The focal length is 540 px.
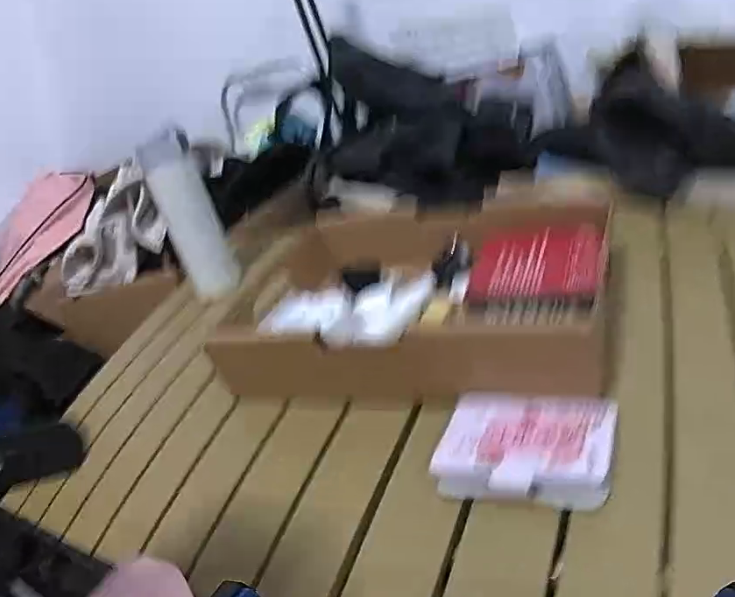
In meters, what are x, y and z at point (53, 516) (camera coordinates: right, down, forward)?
(-0.315, 0.180, 0.428)

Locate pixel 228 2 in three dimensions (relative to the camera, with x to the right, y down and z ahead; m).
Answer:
(-0.375, -0.743, 1.163)

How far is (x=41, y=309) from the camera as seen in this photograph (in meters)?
1.184

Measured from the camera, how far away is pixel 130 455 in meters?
0.459

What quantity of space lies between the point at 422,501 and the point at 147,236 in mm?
738

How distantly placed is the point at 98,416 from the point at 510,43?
3.194 feet

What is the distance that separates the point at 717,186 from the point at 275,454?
0.545m

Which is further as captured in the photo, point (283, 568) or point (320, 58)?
point (320, 58)

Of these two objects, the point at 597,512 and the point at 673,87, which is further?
the point at 673,87

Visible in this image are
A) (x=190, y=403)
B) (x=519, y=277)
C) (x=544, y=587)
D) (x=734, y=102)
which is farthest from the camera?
(x=734, y=102)

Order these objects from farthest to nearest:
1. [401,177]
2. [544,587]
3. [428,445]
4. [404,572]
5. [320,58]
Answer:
[320,58]
[401,177]
[428,445]
[404,572]
[544,587]

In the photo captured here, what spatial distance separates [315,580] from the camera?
0.925 feet

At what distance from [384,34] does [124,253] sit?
68.6 centimetres

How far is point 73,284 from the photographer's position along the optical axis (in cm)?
93.6

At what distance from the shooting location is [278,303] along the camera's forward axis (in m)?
0.532

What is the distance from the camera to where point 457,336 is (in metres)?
0.326

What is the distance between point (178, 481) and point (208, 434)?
51 millimetres

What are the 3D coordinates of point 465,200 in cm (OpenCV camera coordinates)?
(12.2, -13.0, 68.9)

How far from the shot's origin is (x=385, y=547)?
28.6 centimetres

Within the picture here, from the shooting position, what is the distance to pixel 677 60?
581 mm

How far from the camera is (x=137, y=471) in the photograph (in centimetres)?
43.4

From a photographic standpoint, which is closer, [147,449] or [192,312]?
[147,449]

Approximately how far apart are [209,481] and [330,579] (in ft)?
0.492
